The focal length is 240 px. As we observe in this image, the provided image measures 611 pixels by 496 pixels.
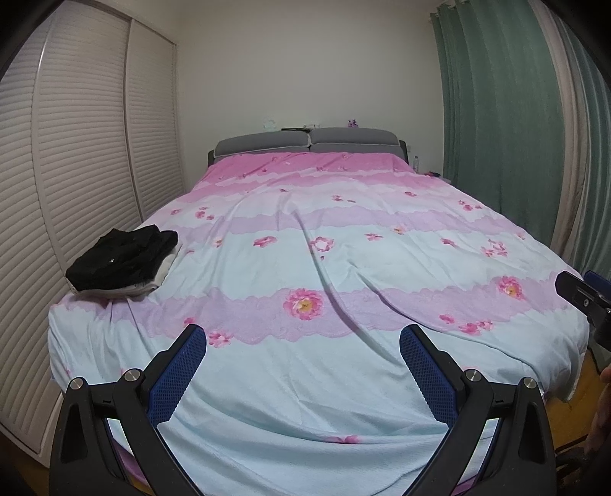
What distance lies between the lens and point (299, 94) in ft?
6.536

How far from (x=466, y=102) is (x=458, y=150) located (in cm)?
54.1

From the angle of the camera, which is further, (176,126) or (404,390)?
(176,126)

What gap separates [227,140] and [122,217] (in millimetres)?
1243

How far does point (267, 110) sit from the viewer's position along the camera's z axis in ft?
6.754

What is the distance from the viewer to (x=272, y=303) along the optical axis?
461 mm

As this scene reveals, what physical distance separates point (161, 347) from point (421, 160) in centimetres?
281.7

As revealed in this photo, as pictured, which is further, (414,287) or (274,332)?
(414,287)

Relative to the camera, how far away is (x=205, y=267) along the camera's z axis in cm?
56.7

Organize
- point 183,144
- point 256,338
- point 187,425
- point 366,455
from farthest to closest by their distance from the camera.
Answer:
point 183,144 > point 256,338 > point 187,425 > point 366,455

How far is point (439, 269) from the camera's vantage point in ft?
1.669

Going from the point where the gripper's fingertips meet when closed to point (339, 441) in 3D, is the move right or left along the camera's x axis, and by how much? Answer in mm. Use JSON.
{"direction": "right", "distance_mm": 45}

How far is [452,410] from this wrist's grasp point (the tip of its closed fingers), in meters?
0.093

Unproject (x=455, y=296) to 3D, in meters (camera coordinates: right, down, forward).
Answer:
(0.339, 0.083, 0.435)

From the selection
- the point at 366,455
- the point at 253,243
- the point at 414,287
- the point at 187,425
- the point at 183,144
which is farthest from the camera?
the point at 183,144

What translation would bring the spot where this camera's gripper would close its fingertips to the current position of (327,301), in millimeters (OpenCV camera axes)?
(50, 51, 326)

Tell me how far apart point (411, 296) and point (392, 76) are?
2.565 metres

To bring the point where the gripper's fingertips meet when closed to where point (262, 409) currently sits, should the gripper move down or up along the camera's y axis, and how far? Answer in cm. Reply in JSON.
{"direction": "down", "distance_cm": 15.7}

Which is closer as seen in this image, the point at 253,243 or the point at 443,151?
the point at 253,243

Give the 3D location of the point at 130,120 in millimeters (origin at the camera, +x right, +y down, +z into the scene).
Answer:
(-1342, -1080, 1216)

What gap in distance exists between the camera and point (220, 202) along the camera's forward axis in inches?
38.97

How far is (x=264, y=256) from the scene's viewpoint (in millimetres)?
586

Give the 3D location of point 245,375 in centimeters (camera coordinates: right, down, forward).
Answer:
(-8.4, 17.1, 30.8)

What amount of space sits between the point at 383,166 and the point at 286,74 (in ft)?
4.919

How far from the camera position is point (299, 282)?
508 millimetres

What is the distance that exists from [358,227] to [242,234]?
351mm

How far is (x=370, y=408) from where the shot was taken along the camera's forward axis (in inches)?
9.75
